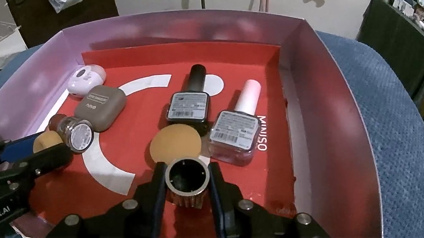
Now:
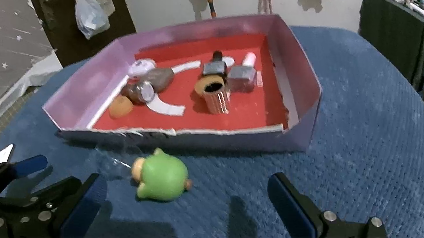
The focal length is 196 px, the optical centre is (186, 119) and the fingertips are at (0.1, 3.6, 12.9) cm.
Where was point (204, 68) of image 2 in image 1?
[171, 105]
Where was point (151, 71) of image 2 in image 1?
[95, 91]
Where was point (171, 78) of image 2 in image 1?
[122, 106]
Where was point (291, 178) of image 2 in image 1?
out of view
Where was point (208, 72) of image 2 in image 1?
[178, 116]
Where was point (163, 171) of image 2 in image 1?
out of view
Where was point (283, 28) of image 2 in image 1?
[311, 41]
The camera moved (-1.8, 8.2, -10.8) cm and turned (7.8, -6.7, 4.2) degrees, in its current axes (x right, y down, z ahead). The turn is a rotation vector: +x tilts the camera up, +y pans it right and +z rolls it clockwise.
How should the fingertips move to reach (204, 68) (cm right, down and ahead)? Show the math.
Match in image 1: (171, 105)
Lens distortion: small
With the camera's turn undone = (171, 105) rotated by (-7.8, 6.7, -4.2) degrees = (194, 132)
Parallax in y = 132 − 68 = 64 px
Pixels from centre = 132 − 119 = 13 px
Depth = (focal length × move down − pixels from centre × move ahead) / parallax = (196 × 8.2 − 13 × (-10.8)) / 64 = (1607.2 − (-140.4)) / 64 = 1747.6 / 64 = 27.3 cm
Right of the camera = (x − centre x) × depth / focal length = (204 − 186) × 27.3 / 196 = 2.5 cm
Down from the camera = (y − centre y) × depth / focal length = (68 − 119) × 27.3 / 196 = -7.1 cm
Offset = (right, down, depth) − fingertips = (2.5, -7.1, 27.3) − (0.1, 3.6, 12.9) = (2.4, -10.7, 14.4) cm
Between the fingers? no
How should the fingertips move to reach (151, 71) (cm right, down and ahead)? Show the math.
Match in image 1: (95, 91)
Lens distortion: small
With the camera's turn undone = (95, 91) rotated by (-7.8, 6.7, -4.2) degrees = (121, 124)
Parallax in y = 124 − 71 = 53 px
Pixels from centre = 124 − 119 = 5 px
Depth = (focal length × move down − pixels from centre × move ahead) / parallax = (196 × 8.2 − 5 × (-10.8)) / 53 = (1607.2 − (-54)) / 53 = 1661.2 / 53 = 31.3 cm
Right of the camera ≈ -5.7 cm
Down from the camera ≈ -7.9 cm
Offset = (right, down, depth) − fingertips = (-5.7, -7.9, 31.3) − (0.1, 3.6, 12.9) = (-5.8, -11.5, 18.4) cm
Between the fingers? no
